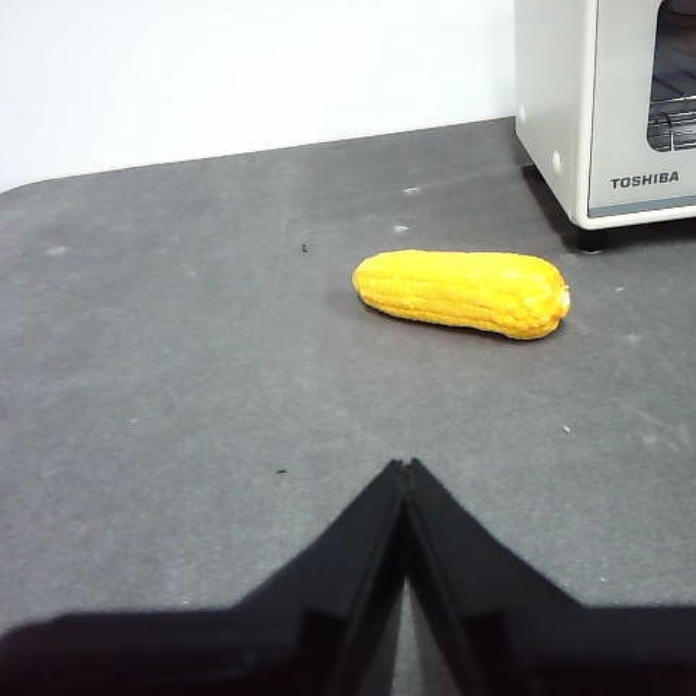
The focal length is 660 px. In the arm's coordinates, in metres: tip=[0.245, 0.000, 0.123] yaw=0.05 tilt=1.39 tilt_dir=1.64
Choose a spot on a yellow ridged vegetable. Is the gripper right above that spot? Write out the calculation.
Yellow ridged vegetable: at (514, 296)
Where the gripper would land: below the picture
Offset right in the picture ≈ 0.051 m
Offset up in the picture ≈ 0.224 m
Picture right, in the arm's axes = (cos(yaw), sin(yaw)) = (cos(0.05), sin(0.05)) = (0.999, 0.050)
Picture up, in the arm's axes = (-sin(yaw), cos(yaw)) = (-0.050, 0.999)
Move = offset right × picture right + offset up × picture up = 0.051 × (0.999, 0.050) + 0.224 × (-0.050, 0.999) = (0.040, 0.226) m
New position = tip + move = (0.245, 0.000) + (0.040, 0.226) = (0.285, 0.226) m
Length of the move = √(0.040² + 0.226²) = 0.230 m
Lined up (within 0.02 m)? 0.230 ≥ 0.02, so no
